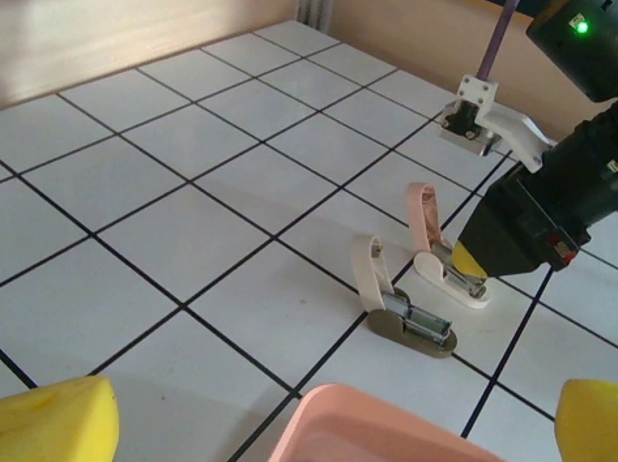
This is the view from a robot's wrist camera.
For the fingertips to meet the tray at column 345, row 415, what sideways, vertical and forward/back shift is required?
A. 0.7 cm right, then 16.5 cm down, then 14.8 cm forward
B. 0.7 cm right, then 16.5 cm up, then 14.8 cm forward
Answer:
A
